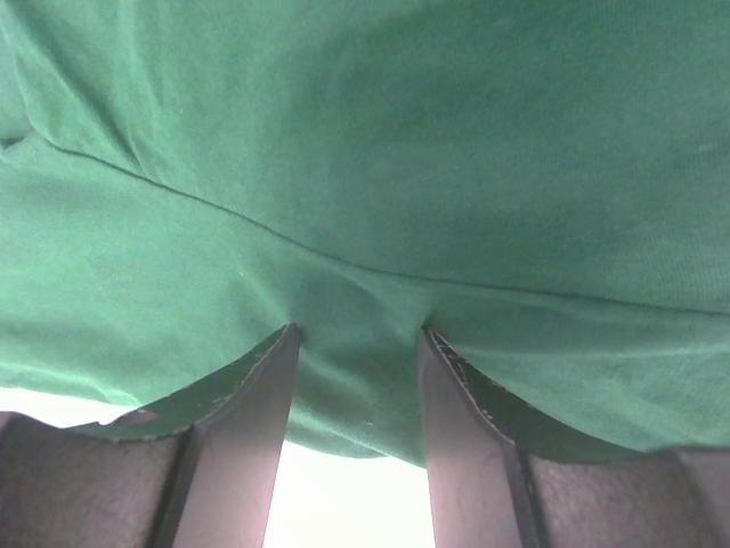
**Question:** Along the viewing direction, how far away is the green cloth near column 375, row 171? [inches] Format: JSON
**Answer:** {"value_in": 4.9}

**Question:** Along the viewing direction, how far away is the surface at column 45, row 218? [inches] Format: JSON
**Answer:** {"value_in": 6.6}

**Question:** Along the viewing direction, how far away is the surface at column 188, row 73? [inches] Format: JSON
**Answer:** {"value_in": 4.8}

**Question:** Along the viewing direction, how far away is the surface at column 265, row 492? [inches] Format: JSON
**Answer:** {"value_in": 4.6}

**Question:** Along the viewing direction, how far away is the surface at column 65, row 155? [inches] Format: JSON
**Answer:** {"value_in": 5.9}

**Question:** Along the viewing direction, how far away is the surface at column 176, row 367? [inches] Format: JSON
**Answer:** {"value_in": 7.9}

